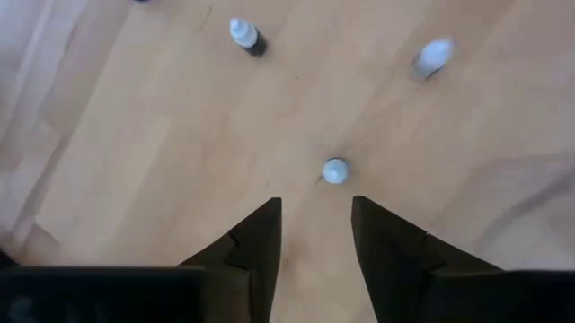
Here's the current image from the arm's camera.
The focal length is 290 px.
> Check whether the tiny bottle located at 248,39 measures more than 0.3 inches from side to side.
Yes
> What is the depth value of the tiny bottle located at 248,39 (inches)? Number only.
8.3
